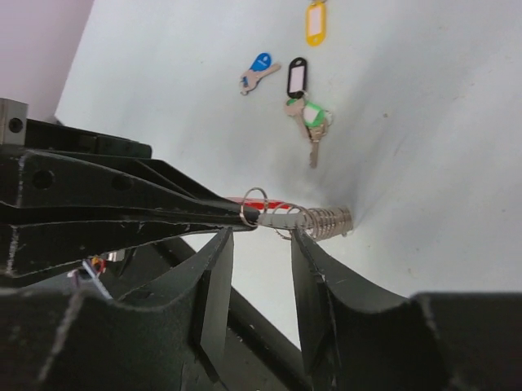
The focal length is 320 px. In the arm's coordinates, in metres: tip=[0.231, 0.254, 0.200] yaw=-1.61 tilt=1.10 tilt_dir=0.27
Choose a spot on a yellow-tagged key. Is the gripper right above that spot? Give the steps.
Yellow-tagged key: at (316, 12)
Spot straight below the gripper: (335, 234)
Error right in the picture ~ -0.036 m
Error up in the picture ~ 0.239 m
Picture right, in the arm's axes = (cos(yaw), sin(yaw)) = (cos(-1.61), sin(-1.61)) = (-0.039, -0.999)
Picture up, in the arm's axes = (-sin(yaw), cos(yaw)) = (0.999, -0.039)
Move = error right * picture right + error up * picture up = -0.036 * (-0.039, -0.999) + 0.239 * (0.999, -0.039) = (0.240, 0.027) m
Goal = tip + move = (0.231, 0.254) + (0.240, 0.027) = (0.471, 0.281) m
Distance to move = sqrt(0.240**2 + 0.027**2) = 0.242 m
Lined up (within 0.02 m)? 0.242 >= 0.02, so no
